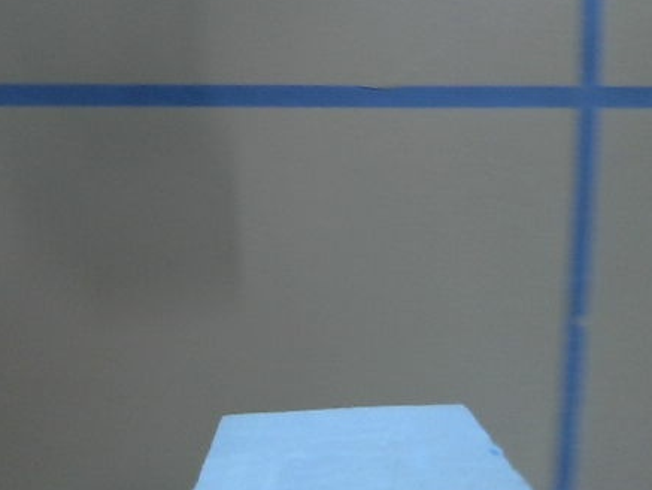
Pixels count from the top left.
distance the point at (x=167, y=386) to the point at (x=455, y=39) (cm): 20.1
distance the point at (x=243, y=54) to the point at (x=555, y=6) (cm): 13.9
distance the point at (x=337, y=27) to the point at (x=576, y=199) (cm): 13.1
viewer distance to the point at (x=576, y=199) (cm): 31.2
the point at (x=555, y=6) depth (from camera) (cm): 30.4
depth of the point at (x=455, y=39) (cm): 30.3
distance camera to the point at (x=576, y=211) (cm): 31.3
